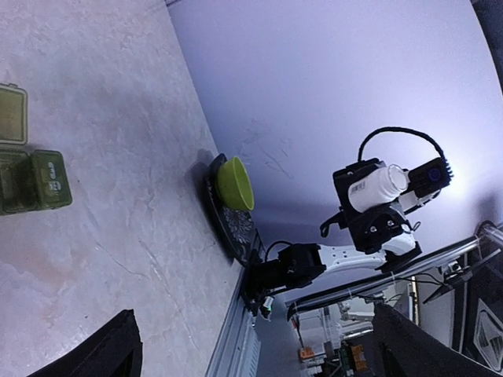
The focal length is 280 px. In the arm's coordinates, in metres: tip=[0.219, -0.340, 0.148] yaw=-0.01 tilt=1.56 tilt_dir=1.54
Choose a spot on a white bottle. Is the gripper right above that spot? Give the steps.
White bottle: pixel (385, 184)
Where the gripper would land: (44, 348)
Gap right in the picture ≈ 0.092 m
Gap up in the picture ≈ 0.196 m
Picture right, in the arm's axes = (cos(yaw), sin(yaw)) = (cos(-0.01), sin(-0.01)) = (1.000, -0.010)
Picture up, in the arm's axes = (-sin(yaw), cos(yaw)) = (0.010, 1.000)
Move = gap right * picture right + gap up * picture up = 0.092 * (1.000, -0.010) + 0.196 * (0.010, 1.000) = (0.094, 0.195) m
Goal = tip + move = (0.219, -0.340) + (0.094, 0.195) = (0.313, -0.145) m
Length of the move = sqrt(0.094^2 + 0.195^2) = 0.216 m
Lined up (within 0.02 m)? 0.216 >= 0.02, so no
